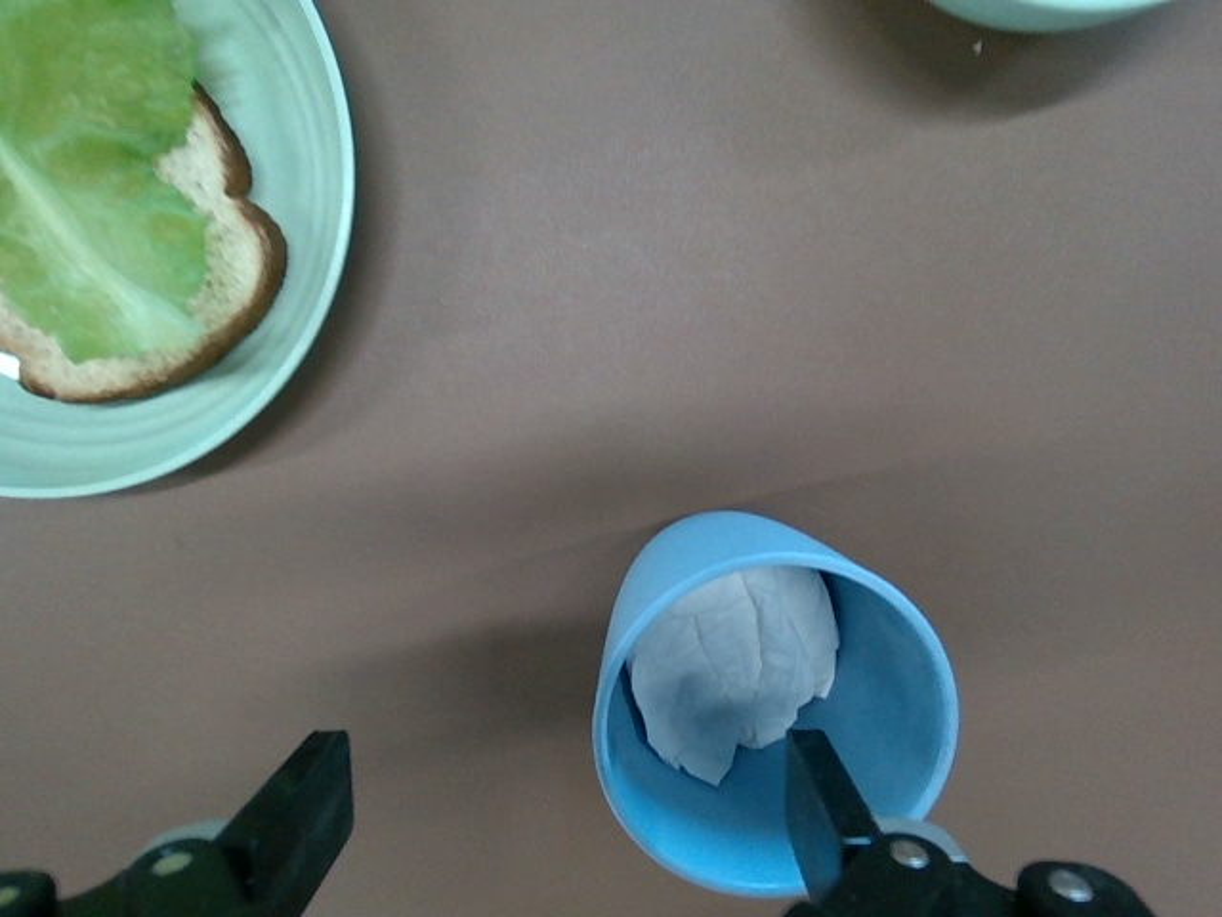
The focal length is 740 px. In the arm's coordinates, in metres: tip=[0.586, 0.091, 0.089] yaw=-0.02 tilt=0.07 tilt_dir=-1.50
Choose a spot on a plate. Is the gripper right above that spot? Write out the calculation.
Plate: pixel (270, 67)
Spot straight below the gripper: (585, 603)
Error right in the image ≈ -0.092 m
Error up in the image ≈ 0.175 m
Image right, in the arm's axes = (cos(yaw), sin(yaw)) = (cos(-0.02), sin(-0.02)) = (1.000, -0.020)
Image up, in the arm's axes = (-sin(yaw), cos(yaw)) = (0.020, 1.000)
Move = error right * image right + error up * image up = -0.092 * (1.000, -0.020) + 0.175 * (0.020, 1.000) = (-0.088, 0.177) m
Target = tip + move = (0.586, 0.091) + (-0.088, 0.177) = (0.498, 0.268) m
Distance to move = sqrt((-0.088)^2 + 0.177^2) = 0.198 m
Lined up (within 0.02 m)? 0.198 >= 0.02, so no
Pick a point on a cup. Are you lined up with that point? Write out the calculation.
Cup: pixel (888, 715)
Spot straight below the gripper: (585, 603)
Error right in the image ≈ 0.080 m
Error up in the image ≈ -0.007 m
Image right, in the arm's axes = (cos(yaw), sin(yaw)) = (cos(-0.02), sin(-0.02)) = (1.000, -0.020)
Image up, in the arm's axes = (-sin(yaw), cos(yaw)) = (0.020, 1.000)
Move = error right * image right + error up * image up = 0.080 * (1.000, -0.020) + (-0.007) * (0.020, 1.000) = (0.080, -0.009) m
Target = tip + move = (0.586, 0.091) + (0.080, -0.009) = (0.666, 0.082) m
Distance to move = sqrt(0.080^2 + (-0.009)^2) = 0.081 m
Lined up (within 0.02 m)? 0.081 >= 0.02, so no
